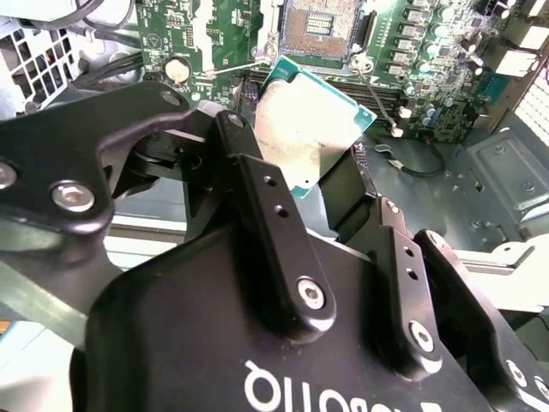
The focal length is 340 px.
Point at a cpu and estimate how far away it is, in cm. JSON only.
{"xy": [313, 130], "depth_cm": 14.5}
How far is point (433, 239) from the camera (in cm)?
12.4
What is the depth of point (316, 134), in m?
0.15
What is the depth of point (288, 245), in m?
0.07
